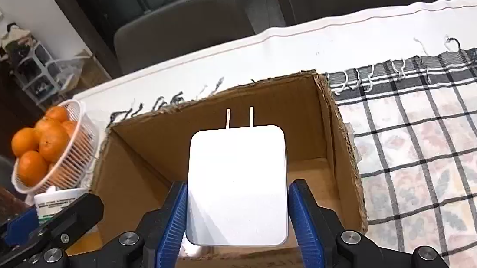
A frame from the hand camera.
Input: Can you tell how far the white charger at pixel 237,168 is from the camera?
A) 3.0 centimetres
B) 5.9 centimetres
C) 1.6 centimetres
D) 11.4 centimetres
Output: D
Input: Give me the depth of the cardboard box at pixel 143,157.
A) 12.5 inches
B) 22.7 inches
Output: A
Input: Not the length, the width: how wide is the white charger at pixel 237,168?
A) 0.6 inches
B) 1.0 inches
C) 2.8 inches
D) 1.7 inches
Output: D
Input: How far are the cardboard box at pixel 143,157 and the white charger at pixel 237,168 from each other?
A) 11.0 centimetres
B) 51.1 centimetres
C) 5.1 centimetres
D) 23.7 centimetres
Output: D
